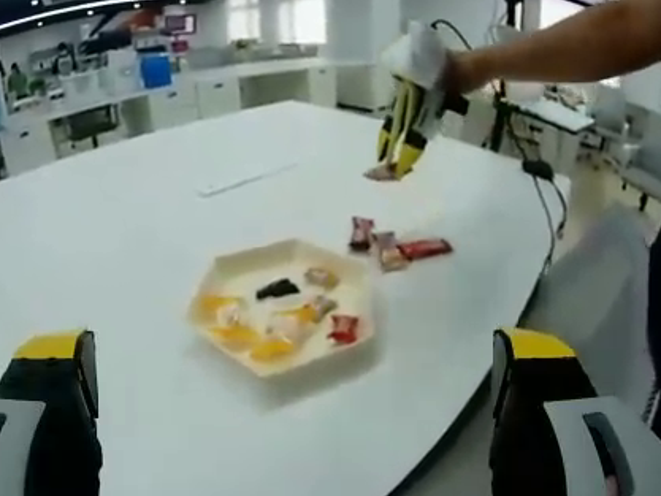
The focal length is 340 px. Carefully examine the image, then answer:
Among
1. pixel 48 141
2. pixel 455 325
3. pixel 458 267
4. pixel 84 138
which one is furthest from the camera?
pixel 84 138

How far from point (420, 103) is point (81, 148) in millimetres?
3464

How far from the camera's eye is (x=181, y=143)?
92.9 centimetres

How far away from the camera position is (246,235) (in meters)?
0.53

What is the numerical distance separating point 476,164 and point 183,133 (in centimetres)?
93.4

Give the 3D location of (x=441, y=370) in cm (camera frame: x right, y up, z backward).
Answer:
(12.2, -13.5, -33.4)

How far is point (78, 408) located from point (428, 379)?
326 millimetres

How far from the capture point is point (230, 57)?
377.5 centimetres

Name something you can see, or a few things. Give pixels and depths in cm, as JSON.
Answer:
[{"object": "bars", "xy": [428, 248], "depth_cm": 49.3}, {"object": "container", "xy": [316, 363], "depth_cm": 34.0}]

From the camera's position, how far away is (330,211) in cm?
60.6

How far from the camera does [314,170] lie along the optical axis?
2.478 feet

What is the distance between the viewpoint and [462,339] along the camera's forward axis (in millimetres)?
367

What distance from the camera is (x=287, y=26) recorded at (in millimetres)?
5099

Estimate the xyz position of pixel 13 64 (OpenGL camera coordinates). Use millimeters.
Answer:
(-6036, 3257, -3446)

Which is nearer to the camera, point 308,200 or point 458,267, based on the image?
point 458,267

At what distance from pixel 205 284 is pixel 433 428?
11.83 inches

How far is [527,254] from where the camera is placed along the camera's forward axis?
1.635 feet

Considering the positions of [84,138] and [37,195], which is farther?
[84,138]
